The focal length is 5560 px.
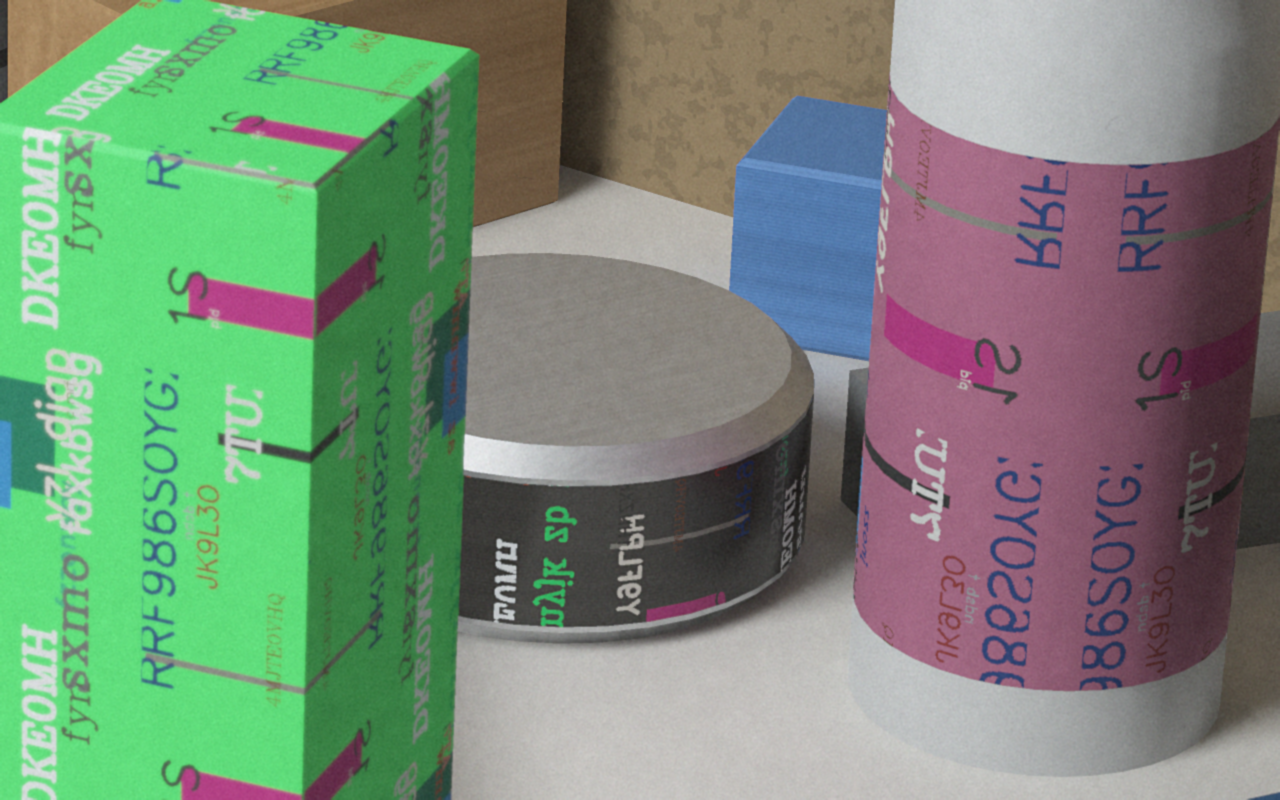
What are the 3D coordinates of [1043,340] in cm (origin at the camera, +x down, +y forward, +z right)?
(-0.9, 82.9, 6.0)

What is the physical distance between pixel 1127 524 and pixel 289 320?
27.7 cm

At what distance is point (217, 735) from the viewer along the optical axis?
0.614m

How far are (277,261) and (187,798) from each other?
2.66 inches

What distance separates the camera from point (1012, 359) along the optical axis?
832 mm

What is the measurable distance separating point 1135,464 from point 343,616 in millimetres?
249

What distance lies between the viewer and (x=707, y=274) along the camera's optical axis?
40.57 inches

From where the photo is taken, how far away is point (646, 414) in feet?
2.920

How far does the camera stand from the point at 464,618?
2.914ft

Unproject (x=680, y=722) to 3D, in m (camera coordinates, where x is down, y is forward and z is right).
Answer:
(0.050, 0.870, 0.006)

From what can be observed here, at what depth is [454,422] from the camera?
63.7 cm

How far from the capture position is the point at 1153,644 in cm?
85.4

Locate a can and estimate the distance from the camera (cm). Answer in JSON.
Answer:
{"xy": [624, 450], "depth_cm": 87.9}

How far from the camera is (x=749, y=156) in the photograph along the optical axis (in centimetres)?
99.1

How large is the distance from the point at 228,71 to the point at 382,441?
0.044 m

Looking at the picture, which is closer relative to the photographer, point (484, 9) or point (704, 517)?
point (704, 517)

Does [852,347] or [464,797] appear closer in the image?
[464,797]

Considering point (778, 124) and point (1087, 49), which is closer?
point (1087, 49)
